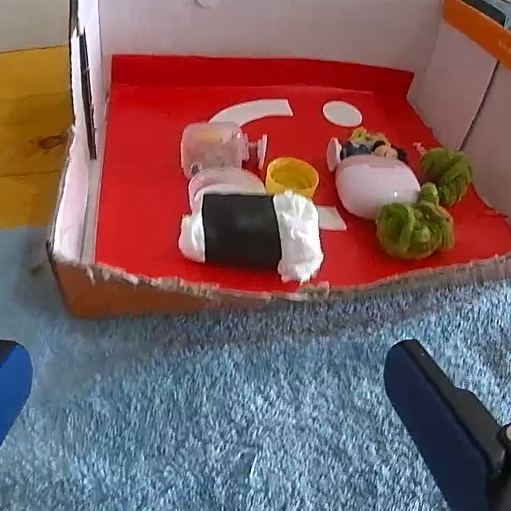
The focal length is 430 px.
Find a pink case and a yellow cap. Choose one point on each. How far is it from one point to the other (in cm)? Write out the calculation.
Pink case: pixel (374, 186), depth ≈ 22.9 cm
Yellow cap: pixel (291, 175), depth ≈ 25.1 cm
Gap in the image plane ≈ 4.5 cm
Depth gap = 25.1 - 22.9 = 2.2 cm
Distance = sqrt(gap in the image plane^2 + depth gap^2) = sqrt(4.5^2 + 2.2^2) = 5.0 cm
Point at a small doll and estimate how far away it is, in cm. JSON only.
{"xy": [367, 147], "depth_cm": 26.8}
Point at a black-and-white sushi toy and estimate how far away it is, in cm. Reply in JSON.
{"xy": [247, 234], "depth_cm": 19.2}
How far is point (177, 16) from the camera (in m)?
0.28
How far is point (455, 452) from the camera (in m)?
0.07
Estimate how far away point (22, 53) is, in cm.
38.4
